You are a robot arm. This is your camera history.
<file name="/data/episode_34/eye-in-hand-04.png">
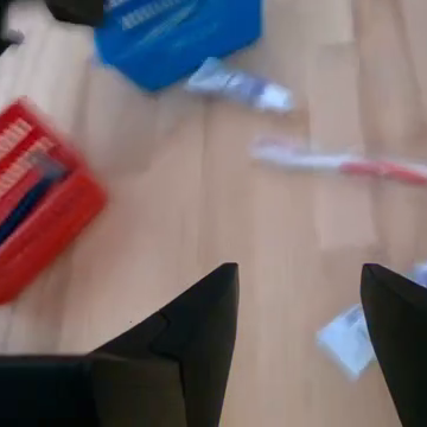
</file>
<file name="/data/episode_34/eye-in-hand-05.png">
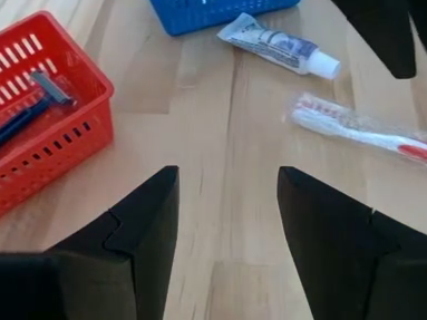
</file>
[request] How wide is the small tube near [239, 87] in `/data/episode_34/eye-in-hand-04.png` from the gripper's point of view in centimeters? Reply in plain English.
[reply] 2.5cm or so.
